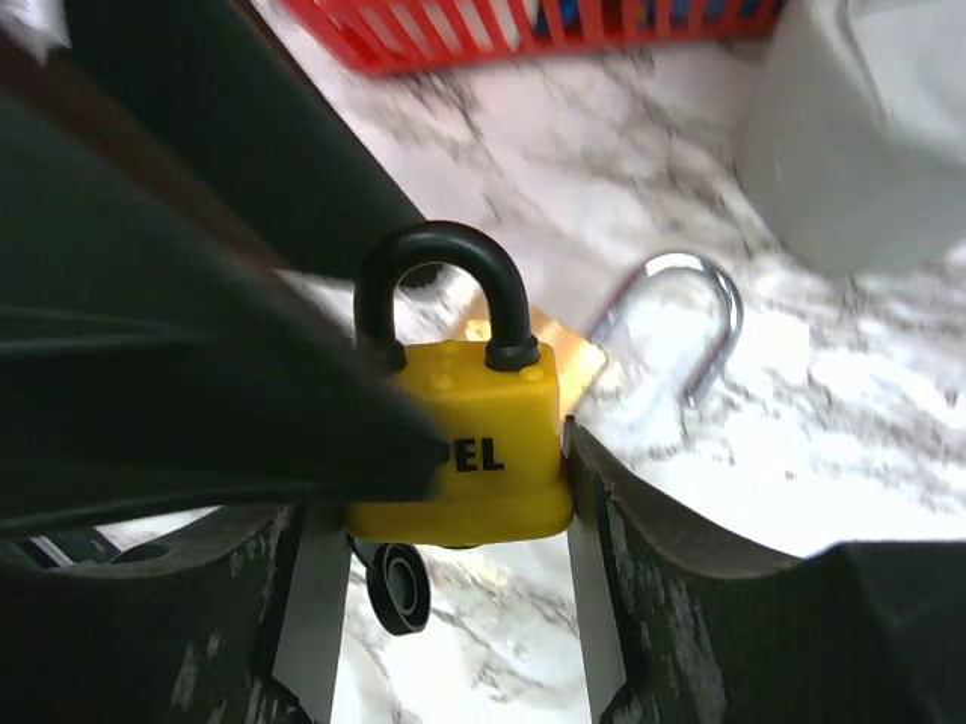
the padlock near (491, 392) left-right offset: 0.7 centimeters to the right.
the padlock near (491, 392) distance from viewpoint: 10.9 centimeters.
